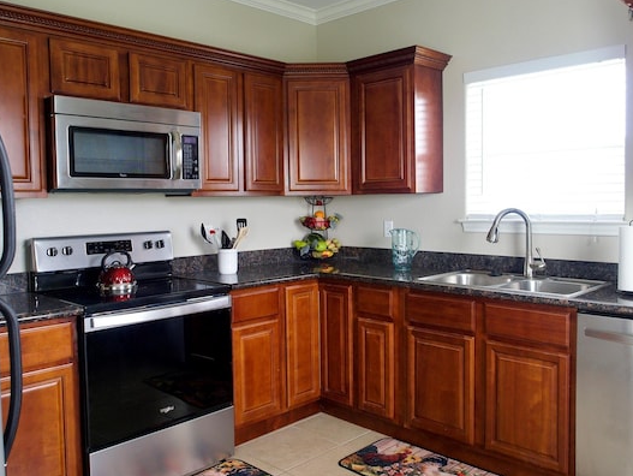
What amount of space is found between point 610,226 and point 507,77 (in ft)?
3.34

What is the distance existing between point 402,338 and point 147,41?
2.07m

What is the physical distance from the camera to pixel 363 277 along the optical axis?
327 cm

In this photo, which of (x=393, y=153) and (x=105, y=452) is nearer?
(x=105, y=452)

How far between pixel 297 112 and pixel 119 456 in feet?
7.34

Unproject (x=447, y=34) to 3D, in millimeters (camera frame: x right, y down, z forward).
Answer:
(811, -1261, 3500)

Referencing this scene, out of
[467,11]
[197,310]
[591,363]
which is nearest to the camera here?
[591,363]

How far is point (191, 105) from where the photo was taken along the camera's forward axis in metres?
3.22

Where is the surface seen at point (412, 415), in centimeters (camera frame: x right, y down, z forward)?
(52, 95, 309)

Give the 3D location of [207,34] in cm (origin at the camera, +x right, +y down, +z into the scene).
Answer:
(-70, -131, 369)

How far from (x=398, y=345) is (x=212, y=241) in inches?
52.9

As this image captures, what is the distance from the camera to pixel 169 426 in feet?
9.13

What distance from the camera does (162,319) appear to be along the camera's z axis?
2716 millimetres

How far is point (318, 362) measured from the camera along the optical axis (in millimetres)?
3544

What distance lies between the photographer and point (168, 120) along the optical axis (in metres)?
3.06

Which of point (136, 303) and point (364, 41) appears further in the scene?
point (364, 41)

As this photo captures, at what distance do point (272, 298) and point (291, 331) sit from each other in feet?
0.83

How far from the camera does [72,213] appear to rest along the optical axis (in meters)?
3.07

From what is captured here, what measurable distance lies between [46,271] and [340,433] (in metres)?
1.81

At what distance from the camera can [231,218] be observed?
3.80 metres

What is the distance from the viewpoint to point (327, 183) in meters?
3.77

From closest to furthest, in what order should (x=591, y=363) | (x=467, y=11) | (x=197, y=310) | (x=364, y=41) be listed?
(x=591, y=363), (x=197, y=310), (x=467, y=11), (x=364, y=41)
